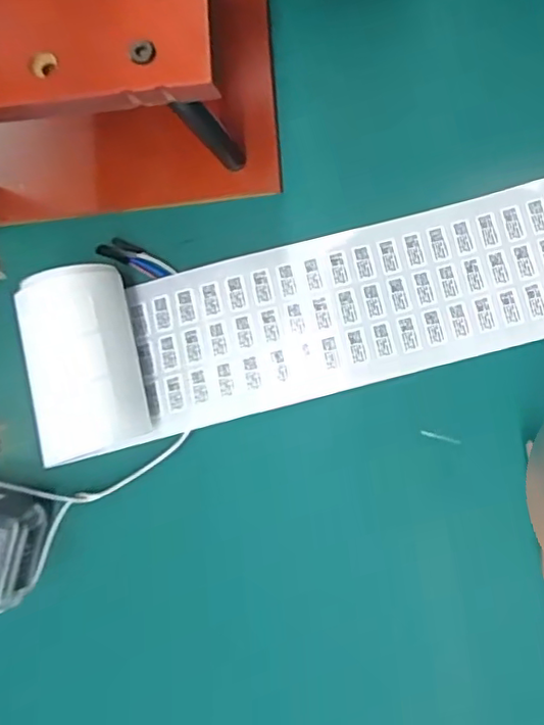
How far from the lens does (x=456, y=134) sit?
9.76 inches

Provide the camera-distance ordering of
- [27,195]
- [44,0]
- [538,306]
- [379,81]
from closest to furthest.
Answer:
[44,0], [538,306], [379,81], [27,195]

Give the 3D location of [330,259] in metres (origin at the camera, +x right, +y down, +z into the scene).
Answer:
(0.028, -0.047, 0.253)

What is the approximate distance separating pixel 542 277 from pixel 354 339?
8.3 centimetres

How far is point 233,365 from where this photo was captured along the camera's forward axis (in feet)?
0.848

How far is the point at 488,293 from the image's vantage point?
237mm

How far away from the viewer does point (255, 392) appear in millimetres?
256

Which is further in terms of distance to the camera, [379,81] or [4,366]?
[4,366]

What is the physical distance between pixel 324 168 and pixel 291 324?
71mm

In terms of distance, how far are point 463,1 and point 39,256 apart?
0.748 ft

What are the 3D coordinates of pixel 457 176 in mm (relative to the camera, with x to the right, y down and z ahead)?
(83, -84, 244)

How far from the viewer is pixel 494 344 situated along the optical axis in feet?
0.777

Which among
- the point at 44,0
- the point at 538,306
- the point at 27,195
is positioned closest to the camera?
the point at 44,0

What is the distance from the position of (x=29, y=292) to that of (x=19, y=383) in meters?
0.058

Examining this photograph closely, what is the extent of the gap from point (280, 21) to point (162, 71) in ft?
0.397

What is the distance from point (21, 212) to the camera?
287 millimetres

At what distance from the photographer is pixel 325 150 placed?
0.848 ft

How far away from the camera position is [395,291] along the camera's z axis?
0.813 ft

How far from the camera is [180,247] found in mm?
269

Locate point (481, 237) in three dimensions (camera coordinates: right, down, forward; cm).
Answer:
(9.1, -5.5, 23.8)

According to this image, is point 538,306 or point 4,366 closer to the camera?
point 538,306

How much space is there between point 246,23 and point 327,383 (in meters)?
0.167

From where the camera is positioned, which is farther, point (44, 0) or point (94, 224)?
point (94, 224)
